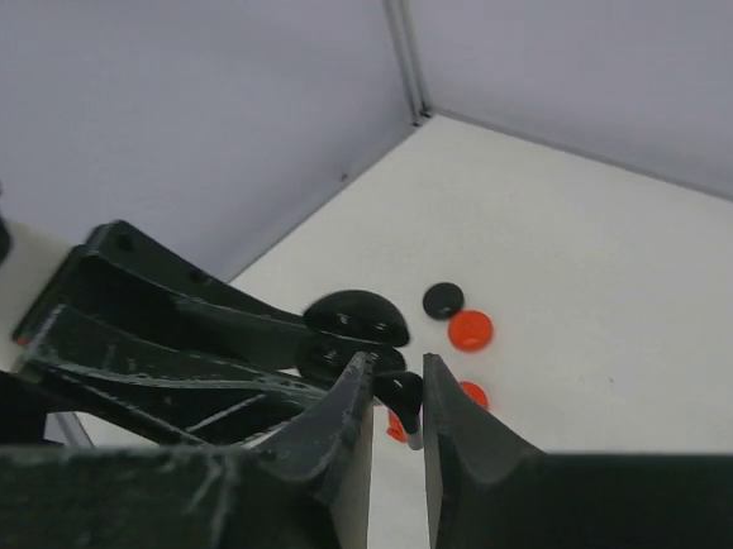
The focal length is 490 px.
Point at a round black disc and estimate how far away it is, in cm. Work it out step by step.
Pixel: (443, 300)
Edges: (423, 301), (463, 301)
Span in pixels = 463 − 423 = 40 px
Physical span ≈ 4.6 cm
Depth = focal length × physical span / span in pixels = 490 × 4.6 / 40 = 56.4 cm
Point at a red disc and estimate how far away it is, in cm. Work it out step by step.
Pixel: (471, 325)
Edges: (448, 330), (493, 330)
Span in pixels = 493 − 448 = 45 px
Physical span ≈ 4.7 cm
Depth = focal length × physical span / span in pixels = 490 × 4.7 / 45 = 51.2 cm
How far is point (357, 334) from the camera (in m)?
0.196
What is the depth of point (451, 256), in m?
0.620
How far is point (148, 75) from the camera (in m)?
0.576
